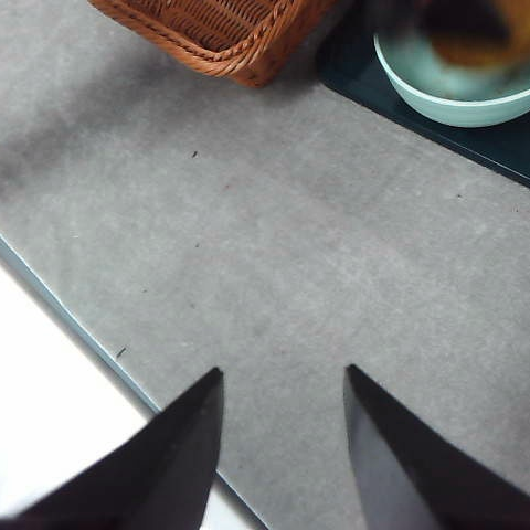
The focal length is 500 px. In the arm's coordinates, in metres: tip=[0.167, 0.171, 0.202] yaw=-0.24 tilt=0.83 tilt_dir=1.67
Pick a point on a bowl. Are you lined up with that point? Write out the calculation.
Bowl: pixel (473, 104)
Where the gripper would land if it went straight down: (390, 436)
Error right in the picture: about 0.064 m
Error up in the picture: about 0.163 m
Picture right, in the arm's axes = (cos(yaw), sin(yaw)) = (cos(-0.24), sin(-0.24)) = (0.971, -0.238)
Picture up, in the arm's axes = (-sin(yaw), cos(yaw)) = (0.238, 0.971)
Move = error right * picture right + error up * picture up = 0.064 * (0.971, -0.238) + 0.163 * (0.238, 0.971) = (0.101, 0.143) m
New position = tip + move = (0.167, 0.171) + (0.101, 0.143) = (0.268, 0.314) m
Length of the move = sqrt(0.101^2 + 0.143^2) = 0.175 m
Lined up (within 0.02 m)? 0.175 >= 0.02, so no
